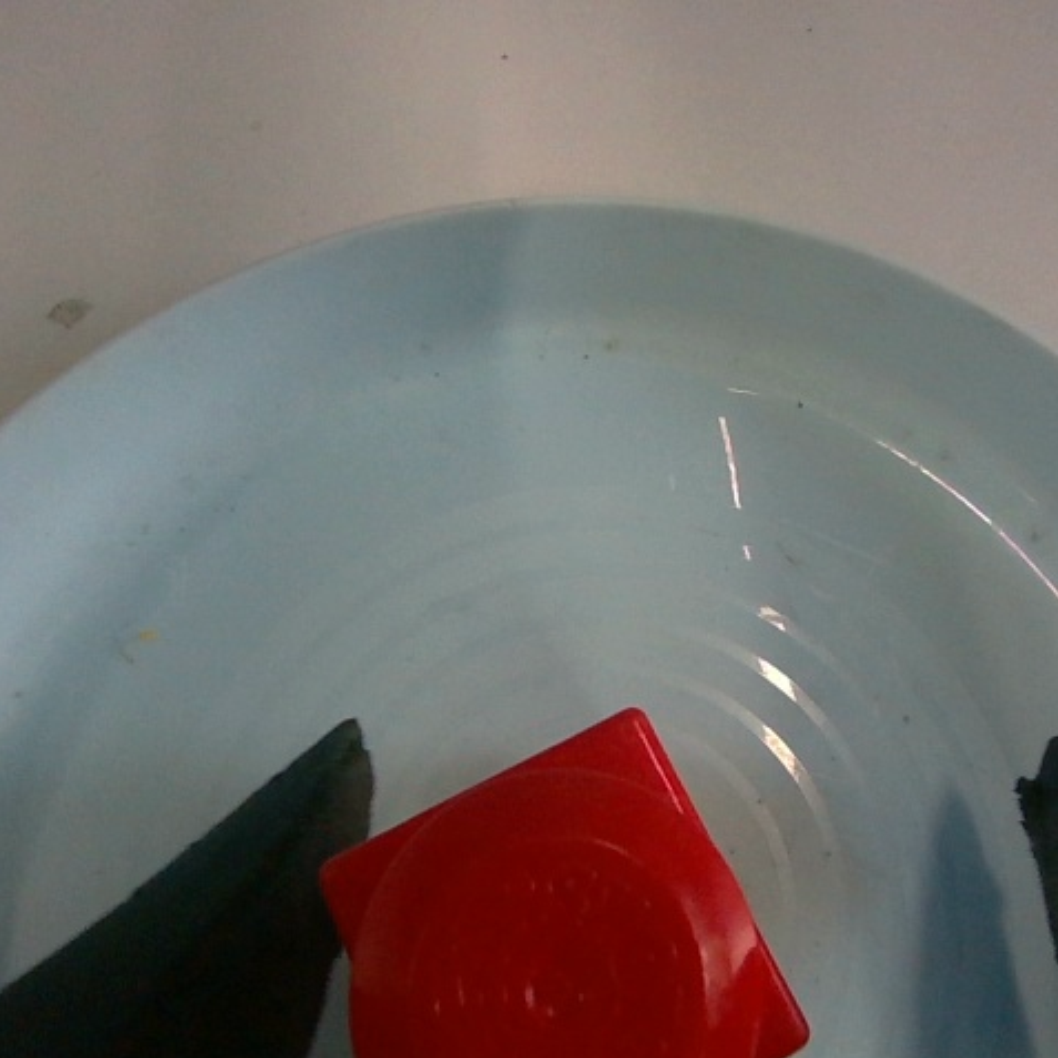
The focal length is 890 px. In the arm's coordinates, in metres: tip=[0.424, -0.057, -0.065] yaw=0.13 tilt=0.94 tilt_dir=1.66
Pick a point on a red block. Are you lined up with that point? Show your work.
Red block: at (560, 899)
Where the gripper would land if lowered straight down: (679, 770)
Offset right in the picture: about -0.014 m
Offset up in the picture: about -0.017 m
Picture right, in the arm's axes = (cos(yaw), sin(yaw)) = (cos(0.13), sin(0.13)) = (0.992, 0.130)
Picture up, in the arm's axes = (-sin(yaw), cos(yaw)) = (-0.130, 0.992)
Move = offset right * picture right + offset up * picture up = -0.014 * (0.992, 0.130) + (-0.017) * (-0.130, 0.992) = (-0.012, -0.019) m
Target = tip + move = (0.424, -0.057) + (-0.012, -0.019) = (0.412, -0.076) m
Distance to move = sqrt((-0.012)^2 + (-0.019)^2) = 0.022 m
Lined up (within 0.02 m)? 0.022 >= 0.02, so no
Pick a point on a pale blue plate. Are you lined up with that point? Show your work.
Pale blue plate: at (338, 444)
Where the gripper would land if lowered straight down: (679, 770)
Offset right in the picture: about -0.049 m
Offset up in the picture: about 0.045 m
Picture right, in the arm's axes = (cos(yaw), sin(yaw)) = (cos(0.13), sin(0.13)) = (0.992, 0.130)
Picture up, in the arm's axes = (-sin(yaw), cos(yaw)) = (-0.130, 0.992)
Move = offset right * picture right + offset up * picture up = -0.049 * (0.992, 0.130) + 0.045 * (-0.130, 0.992) = (-0.054, 0.038) m
Target = tip + move = (0.424, -0.057) + (-0.054, 0.038) = (0.370, -0.019) m
Distance to move = sqrt((-0.054)^2 + 0.038^2) = 0.066 m
Lined up (within 0.02 m)? 0.066 >= 0.02, so no
